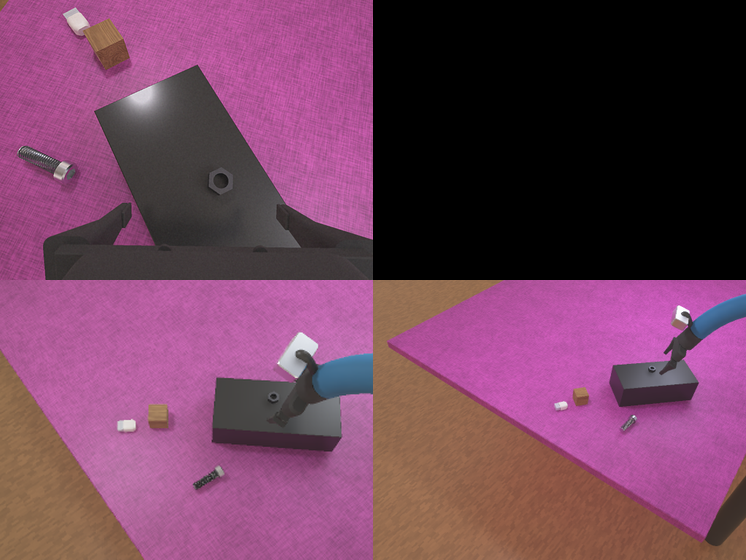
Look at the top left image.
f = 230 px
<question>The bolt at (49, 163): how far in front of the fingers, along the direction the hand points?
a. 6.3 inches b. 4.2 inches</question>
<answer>b.</answer>
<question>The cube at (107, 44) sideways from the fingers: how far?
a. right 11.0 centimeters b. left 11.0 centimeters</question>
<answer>b.</answer>
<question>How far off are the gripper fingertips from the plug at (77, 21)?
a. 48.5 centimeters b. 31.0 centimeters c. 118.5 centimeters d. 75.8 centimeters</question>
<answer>b.</answer>
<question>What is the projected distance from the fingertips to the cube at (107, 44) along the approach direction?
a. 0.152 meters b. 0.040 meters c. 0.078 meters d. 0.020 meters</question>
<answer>a.</answer>
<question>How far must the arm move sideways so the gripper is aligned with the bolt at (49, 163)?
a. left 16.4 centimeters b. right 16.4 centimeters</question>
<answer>a.</answer>
